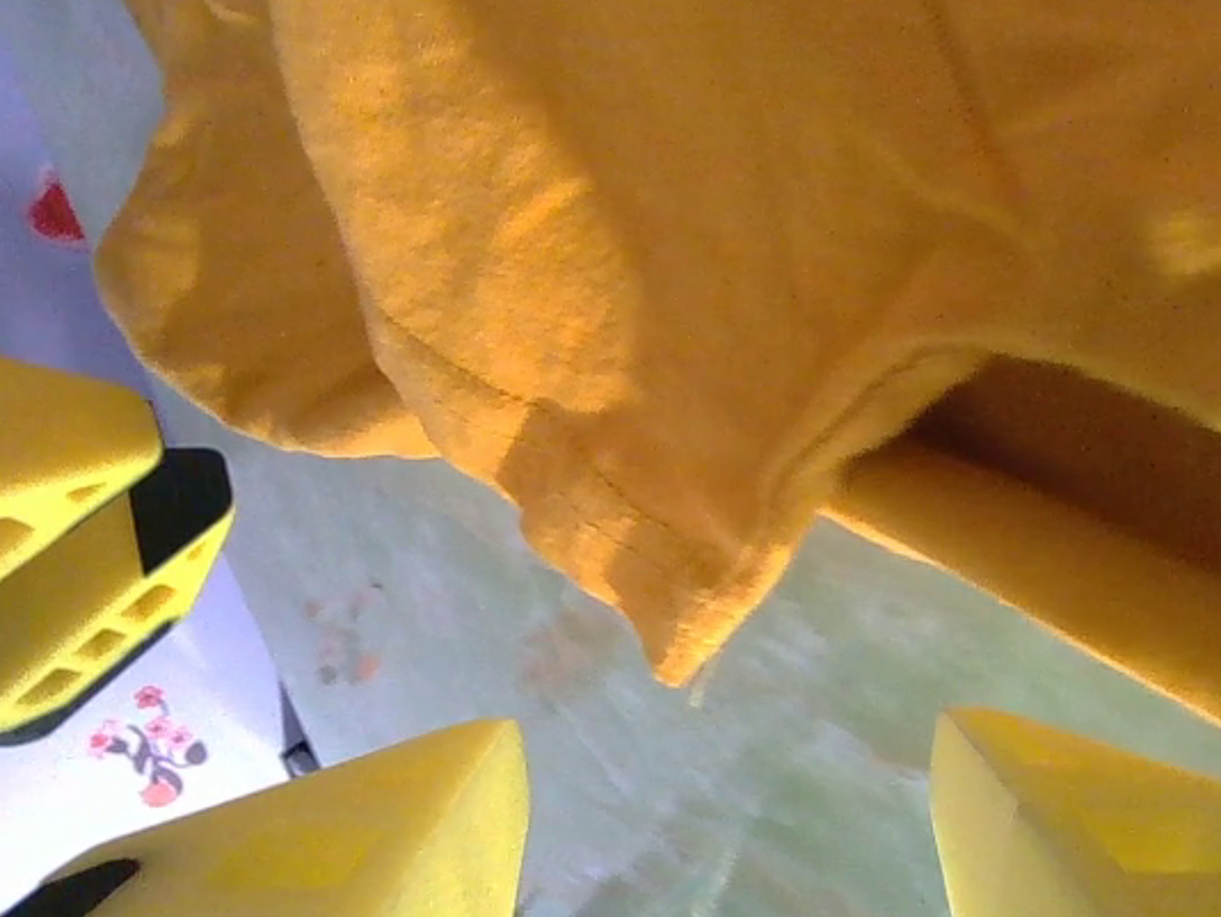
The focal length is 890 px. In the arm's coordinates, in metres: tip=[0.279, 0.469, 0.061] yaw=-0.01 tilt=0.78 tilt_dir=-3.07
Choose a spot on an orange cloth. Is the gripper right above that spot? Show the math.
Orange cloth: pixel (618, 181)
Going straight down, the gripper lands at: (949, 563)
Gap right in the image ≈ -0.036 m
Gap up in the image ≈ 0.051 m
Image right, in the arm's axes = (cos(yaw), sin(yaw)) = (cos(-0.01), sin(-0.01)) = (1.000, -0.010)
Image up, in the arm's axes = (-sin(yaw), cos(yaw)) = (0.010, 1.000)
Move = gap right × image right + gap up × image up = -0.036 × (1.000, -0.010) + 0.051 × (0.010, 1.000) = (-0.035, 0.051) m
Goal = tip + move = (0.279, 0.469) + (-0.035, 0.051) = (0.244, 0.520) m
Length of the move = √((-0.035)² + 0.051²) = 0.062 m
Lined up (within 0.02 m)? 0.062 ≥ 0.02, so no
